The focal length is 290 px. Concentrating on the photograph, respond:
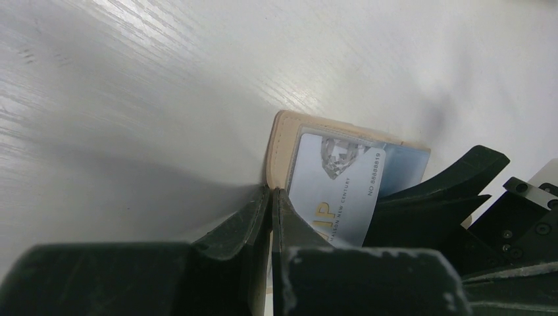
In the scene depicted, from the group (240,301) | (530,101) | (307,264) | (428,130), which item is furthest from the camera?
(530,101)

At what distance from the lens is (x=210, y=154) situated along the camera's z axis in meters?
0.128

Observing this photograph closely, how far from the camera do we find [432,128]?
9.10 inches

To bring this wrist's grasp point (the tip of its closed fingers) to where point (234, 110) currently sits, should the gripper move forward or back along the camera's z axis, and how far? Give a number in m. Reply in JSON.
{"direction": "back", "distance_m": 0.022}

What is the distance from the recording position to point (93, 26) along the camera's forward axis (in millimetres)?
90

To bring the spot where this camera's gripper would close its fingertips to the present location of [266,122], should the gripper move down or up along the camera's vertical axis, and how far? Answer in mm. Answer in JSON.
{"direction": "up", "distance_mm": 35}

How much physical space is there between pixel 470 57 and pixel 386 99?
0.104 m

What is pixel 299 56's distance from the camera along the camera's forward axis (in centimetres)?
13.7

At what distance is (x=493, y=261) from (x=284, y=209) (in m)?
0.135

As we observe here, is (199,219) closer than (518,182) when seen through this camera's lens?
Yes

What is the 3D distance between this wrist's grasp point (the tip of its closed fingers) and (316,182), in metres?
0.025

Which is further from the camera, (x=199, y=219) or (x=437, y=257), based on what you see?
(x=199, y=219)

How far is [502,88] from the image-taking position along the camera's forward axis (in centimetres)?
28.4

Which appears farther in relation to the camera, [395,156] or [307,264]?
[395,156]

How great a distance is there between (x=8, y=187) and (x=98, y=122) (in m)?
0.033

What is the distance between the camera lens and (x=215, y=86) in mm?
119

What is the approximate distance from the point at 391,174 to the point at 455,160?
127 millimetres

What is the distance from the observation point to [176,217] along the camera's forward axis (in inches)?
5.04

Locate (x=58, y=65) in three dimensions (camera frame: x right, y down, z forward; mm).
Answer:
(-70, -30, 88)

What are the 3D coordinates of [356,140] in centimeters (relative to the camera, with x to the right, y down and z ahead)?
(4.2, -1.2, 16.5)

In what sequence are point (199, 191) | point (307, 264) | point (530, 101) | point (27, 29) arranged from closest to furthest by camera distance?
point (307, 264) → point (27, 29) → point (199, 191) → point (530, 101)

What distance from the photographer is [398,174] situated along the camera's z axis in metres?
0.199

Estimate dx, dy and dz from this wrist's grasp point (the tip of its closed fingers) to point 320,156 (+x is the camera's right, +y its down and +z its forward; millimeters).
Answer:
(25, -19, 6)

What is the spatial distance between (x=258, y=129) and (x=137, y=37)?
0.062 meters

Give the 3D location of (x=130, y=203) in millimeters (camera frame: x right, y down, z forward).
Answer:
(-61, 17, 114)

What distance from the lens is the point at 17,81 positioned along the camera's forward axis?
0.084 meters

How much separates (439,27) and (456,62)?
4.1 centimetres
